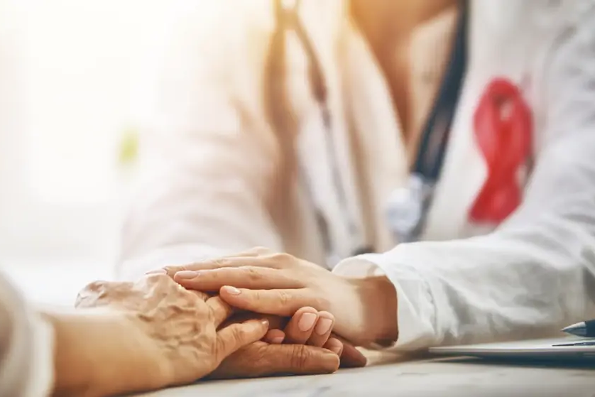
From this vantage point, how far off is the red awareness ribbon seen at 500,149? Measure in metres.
0.684 metres
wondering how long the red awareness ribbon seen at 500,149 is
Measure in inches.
3.8 inches
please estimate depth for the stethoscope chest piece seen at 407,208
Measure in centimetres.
70.9 centimetres
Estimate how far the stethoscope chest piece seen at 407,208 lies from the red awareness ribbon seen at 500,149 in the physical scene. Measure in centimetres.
7.5 centimetres
